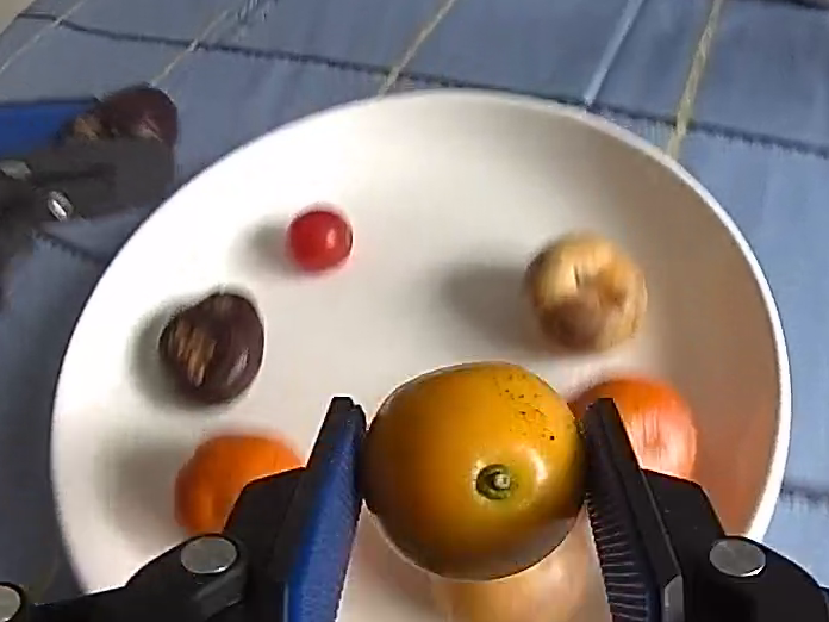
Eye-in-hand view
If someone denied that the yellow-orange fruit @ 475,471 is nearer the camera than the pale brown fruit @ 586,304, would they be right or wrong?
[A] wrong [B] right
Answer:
[A]
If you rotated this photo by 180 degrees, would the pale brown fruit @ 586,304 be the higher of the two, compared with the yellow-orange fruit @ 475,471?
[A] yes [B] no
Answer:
[B]
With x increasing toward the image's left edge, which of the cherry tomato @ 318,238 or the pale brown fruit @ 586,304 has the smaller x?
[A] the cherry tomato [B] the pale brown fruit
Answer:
[B]
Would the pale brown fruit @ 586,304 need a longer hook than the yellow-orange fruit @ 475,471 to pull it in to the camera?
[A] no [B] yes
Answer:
[B]
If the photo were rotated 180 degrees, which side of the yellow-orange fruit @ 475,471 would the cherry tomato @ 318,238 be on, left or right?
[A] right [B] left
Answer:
[A]
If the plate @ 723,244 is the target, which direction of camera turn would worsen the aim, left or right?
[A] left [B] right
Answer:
[A]
